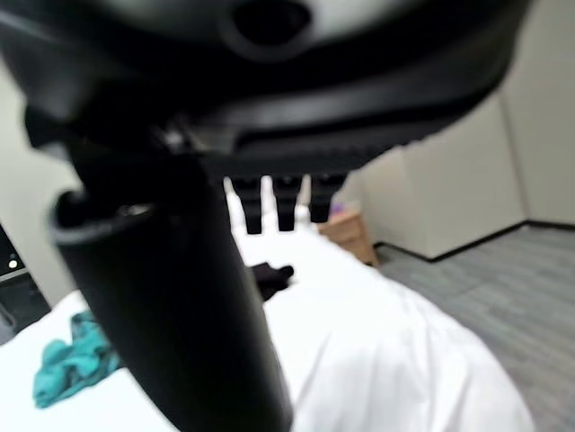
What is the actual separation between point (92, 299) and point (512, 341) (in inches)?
50.47

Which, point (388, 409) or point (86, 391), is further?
point (86, 391)

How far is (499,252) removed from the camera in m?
1.489

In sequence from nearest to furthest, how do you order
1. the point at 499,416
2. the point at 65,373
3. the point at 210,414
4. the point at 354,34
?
the point at 354,34 → the point at 210,414 → the point at 499,416 → the point at 65,373

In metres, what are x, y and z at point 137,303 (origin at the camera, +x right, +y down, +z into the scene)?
(-0.037, 0.020, 0.068)

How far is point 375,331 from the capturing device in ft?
1.098

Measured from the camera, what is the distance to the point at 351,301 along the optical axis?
400mm

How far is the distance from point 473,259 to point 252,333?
5.889 feet

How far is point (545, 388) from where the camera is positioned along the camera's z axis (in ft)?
2.497

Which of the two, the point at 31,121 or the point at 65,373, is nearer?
the point at 31,121

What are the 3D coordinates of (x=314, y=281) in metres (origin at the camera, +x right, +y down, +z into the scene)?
(0.054, 0.108, 0.521)

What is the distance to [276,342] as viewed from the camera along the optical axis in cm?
38.4

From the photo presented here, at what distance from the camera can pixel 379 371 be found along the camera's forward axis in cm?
30.2

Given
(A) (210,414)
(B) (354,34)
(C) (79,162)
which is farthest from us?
(A) (210,414)

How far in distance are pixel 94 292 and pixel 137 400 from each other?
1.412 feet

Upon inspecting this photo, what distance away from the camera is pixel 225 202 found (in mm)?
80

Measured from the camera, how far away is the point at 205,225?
6.9 centimetres

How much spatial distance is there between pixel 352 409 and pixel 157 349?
0.288 metres

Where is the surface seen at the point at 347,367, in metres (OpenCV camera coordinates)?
(0.069, 0.163, 0.310)

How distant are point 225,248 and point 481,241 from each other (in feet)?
6.574

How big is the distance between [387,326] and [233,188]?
0.995 ft

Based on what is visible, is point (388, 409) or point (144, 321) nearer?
point (144, 321)

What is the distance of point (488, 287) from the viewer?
125.8cm
